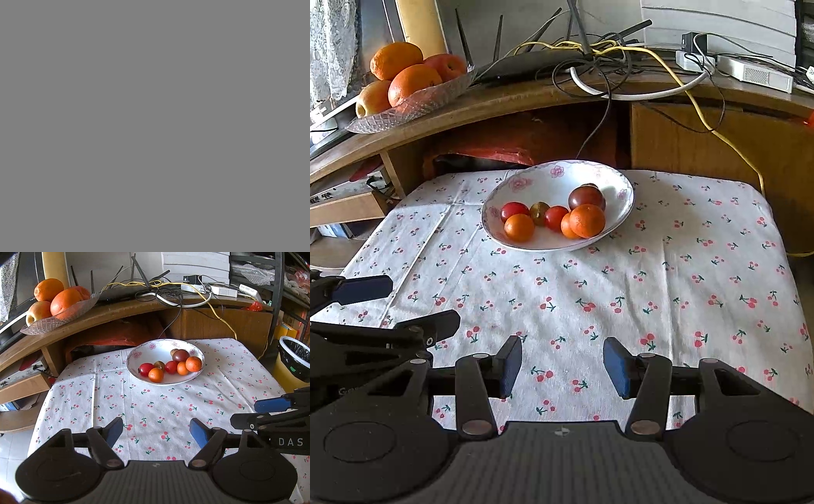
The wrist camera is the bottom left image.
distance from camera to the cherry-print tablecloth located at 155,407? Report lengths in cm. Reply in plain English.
Estimated at 26.8 cm.

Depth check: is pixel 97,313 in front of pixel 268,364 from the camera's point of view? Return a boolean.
True

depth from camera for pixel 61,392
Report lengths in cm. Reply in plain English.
That's 30.1 cm.

